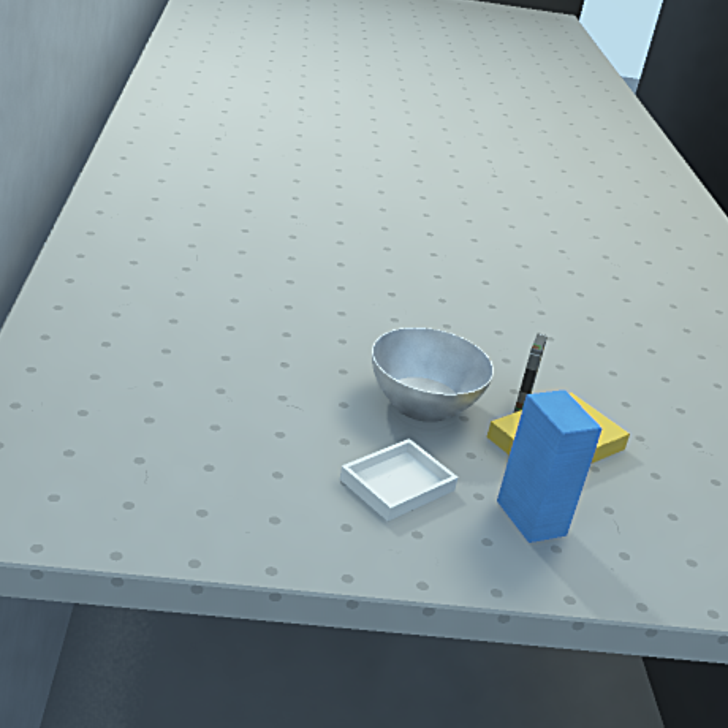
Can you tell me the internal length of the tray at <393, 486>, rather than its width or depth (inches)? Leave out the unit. 2.5
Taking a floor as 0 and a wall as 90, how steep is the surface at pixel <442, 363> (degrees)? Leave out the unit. 58
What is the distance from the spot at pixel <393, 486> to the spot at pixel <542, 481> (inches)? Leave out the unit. 4.5
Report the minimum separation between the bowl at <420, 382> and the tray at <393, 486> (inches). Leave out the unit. 1.2
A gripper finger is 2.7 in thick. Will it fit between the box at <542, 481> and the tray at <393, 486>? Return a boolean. false
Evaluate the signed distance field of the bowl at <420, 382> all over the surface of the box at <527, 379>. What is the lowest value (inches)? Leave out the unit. 1.1
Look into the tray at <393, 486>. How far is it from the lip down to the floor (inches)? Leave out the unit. 0.4
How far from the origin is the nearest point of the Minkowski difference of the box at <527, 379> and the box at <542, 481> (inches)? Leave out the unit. 4.2
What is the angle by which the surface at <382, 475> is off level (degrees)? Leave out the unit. 0
